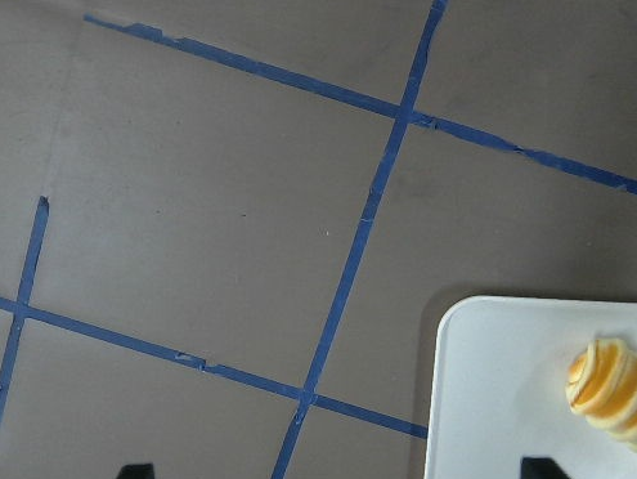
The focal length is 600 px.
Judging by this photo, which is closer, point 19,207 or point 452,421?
point 19,207

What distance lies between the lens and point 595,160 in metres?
0.455

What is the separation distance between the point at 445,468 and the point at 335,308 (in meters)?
0.163

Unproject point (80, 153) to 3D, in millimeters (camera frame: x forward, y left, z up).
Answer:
(446, 180, 65)

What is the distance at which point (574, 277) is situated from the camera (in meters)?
0.470

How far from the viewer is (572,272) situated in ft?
1.541

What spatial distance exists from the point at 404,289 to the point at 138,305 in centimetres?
21.0

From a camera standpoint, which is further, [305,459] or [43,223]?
[305,459]

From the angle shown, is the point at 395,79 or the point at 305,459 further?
the point at 305,459

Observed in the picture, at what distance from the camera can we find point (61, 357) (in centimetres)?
47.1

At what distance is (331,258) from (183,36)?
0.197 m

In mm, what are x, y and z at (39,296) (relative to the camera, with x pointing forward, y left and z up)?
(463, 222, -45)

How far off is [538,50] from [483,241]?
0.142m

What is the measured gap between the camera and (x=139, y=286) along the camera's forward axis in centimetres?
46.4

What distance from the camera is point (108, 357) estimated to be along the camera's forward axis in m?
0.472

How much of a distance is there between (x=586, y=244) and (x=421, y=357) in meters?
0.152

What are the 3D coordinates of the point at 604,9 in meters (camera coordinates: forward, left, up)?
(0.438, -0.202, 0.162)

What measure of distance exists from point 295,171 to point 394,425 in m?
0.220

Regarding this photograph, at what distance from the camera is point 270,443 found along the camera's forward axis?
48.6cm

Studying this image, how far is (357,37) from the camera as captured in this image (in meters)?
0.438

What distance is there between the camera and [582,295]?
47.3cm
